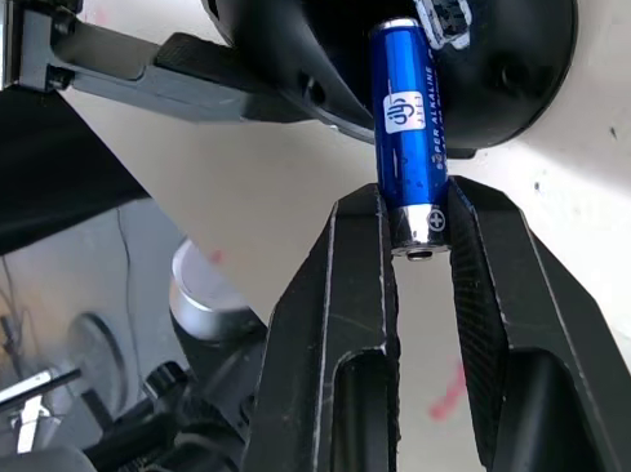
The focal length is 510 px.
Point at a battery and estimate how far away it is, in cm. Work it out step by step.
Location: (410, 157)
Edges: (400, 18), (419, 253)
Span in pixels = √((419 - 400)² + (253 - 18)²) = 236 px
Real span ≈ 4.8 cm
Depth = focal length × real span / span in pixels = 510 × 4.8 / 236 = 10.4 cm
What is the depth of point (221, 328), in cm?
36.3
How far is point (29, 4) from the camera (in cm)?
10.5
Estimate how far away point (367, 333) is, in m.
0.061
